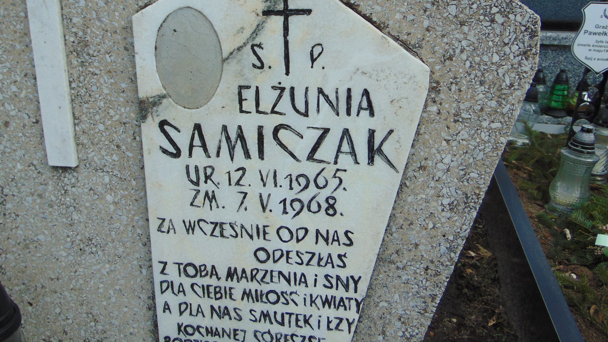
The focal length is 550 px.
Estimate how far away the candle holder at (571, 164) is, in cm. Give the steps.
Edges: (586, 125), (563, 212)
Real size ≈ 28.5 cm
Apparent size = sqrt((586 - 563)^2 + (212 - 125)^2) = 90 px
Distance from the camera = focal length * real size / apparent size = 550 * 28.5 / 90 = 174.2 cm
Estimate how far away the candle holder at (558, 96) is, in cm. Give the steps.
Edges: (561, 69), (555, 117)
Real size ≈ 23.5 cm
Apparent size = sqrt((561 - 555)^2 + (117 - 69)^2) = 48 px
Distance from the camera = focal length * real size / apparent size = 550 * 23.5 / 48 = 269.3 cm
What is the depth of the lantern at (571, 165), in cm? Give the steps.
Edges: (586, 125), (563, 212)
Real size ≈ 28.4 cm
Apparent size = sqrt((586 - 563)^2 + (212 - 125)^2) = 90 px
Distance from the camera = focal length * real size / apparent size = 550 * 28.4 / 90 = 173.6 cm
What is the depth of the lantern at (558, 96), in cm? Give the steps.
Edges: (566, 70), (554, 117)
Real size ≈ 23.4 cm
Apparent size = sqrt((566 - 554)^2 + (117 - 70)^2) = 49 px
Distance from the camera = focal length * real size / apparent size = 550 * 23.4 / 49 = 262.7 cm
